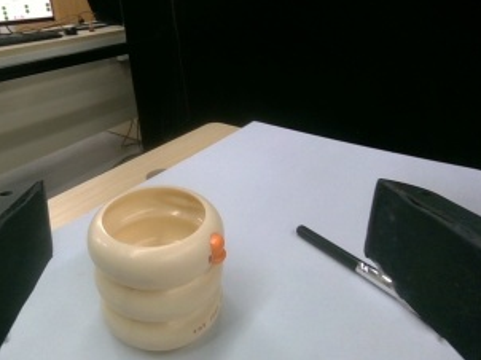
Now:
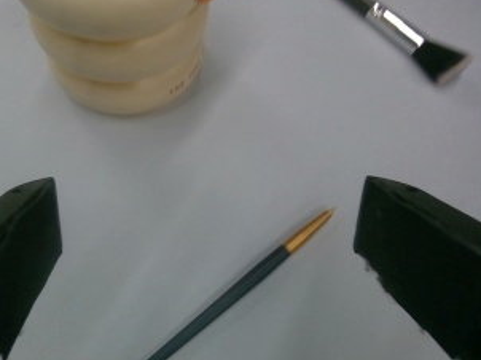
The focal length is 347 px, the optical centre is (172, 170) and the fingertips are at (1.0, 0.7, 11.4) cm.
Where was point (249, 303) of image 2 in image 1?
out of view
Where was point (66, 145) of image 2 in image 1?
out of view
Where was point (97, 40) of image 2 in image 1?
[140, 289]
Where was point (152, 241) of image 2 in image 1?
out of view
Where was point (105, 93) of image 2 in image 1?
[142, 330]
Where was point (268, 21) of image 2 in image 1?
[274, 275]
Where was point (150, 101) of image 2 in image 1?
[177, 339]
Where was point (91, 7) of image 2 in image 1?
[138, 266]
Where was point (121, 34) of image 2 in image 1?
[157, 285]
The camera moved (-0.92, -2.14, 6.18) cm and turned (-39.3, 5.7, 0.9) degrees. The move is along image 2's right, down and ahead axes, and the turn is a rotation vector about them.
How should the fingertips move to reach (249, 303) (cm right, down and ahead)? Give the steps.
In image 1: out of view, so can't triangulate
Depth by eye ≈ 18.4 cm
Right of the camera = (x − centre x) × depth / focal length = (249 − 172) × 18.4 / 347 = 4.1 cm
Down from the camera = (y − centre y) × depth / focal length = (303 − 170) × 18.4 / 347 = 7.1 cm
Offset = (right, down, depth) − fingertips = (4.1, 7.1, 18.4) − (1.0, 0.7, 11.4) = (3.1, 6.4, 7.0) cm
Between the fingers? no
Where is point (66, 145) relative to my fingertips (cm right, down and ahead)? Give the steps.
In image 1: out of view, so can't triangulate
Depth by eye ≈ 21.9 cm
Right of the camera = (x − centre x) × depth / focal length = (66 − 172) × 21.9 / 347 = -6.7 cm
Down from the camera = (y − centre y) × depth / focal length = (145 − 170) × 21.9 / 347 = -1.6 cm
Offset = (right, down, depth) − fingertips = (-6.7, -1.6, 21.9) − (1.0, 0.7, 11.4) = (-7.7, -2.3, 10.5) cm
Between the fingers? no
